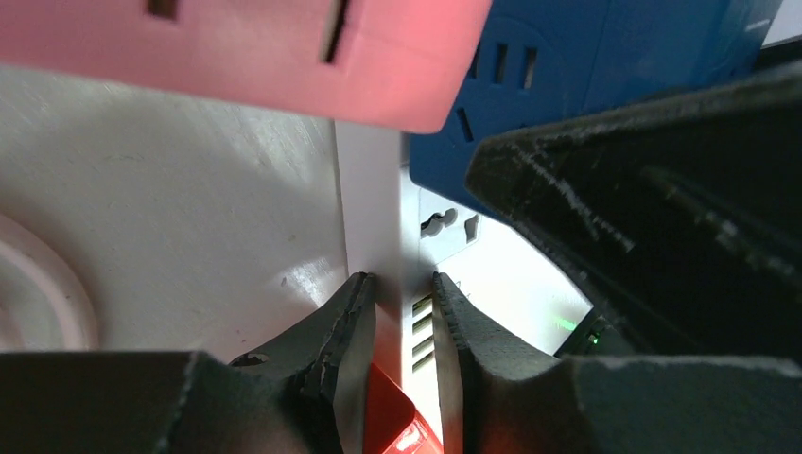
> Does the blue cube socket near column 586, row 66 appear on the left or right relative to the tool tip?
Relative to the end effector, the blue cube socket near column 586, row 66 falls on the right.
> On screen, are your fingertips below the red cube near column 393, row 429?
No.
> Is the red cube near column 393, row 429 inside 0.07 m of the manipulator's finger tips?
Yes
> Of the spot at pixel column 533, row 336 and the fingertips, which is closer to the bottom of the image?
The spot at pixel column 533, row 336 is nearer the bottom of the image than the fingertips.
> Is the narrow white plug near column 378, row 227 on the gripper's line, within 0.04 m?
Yes
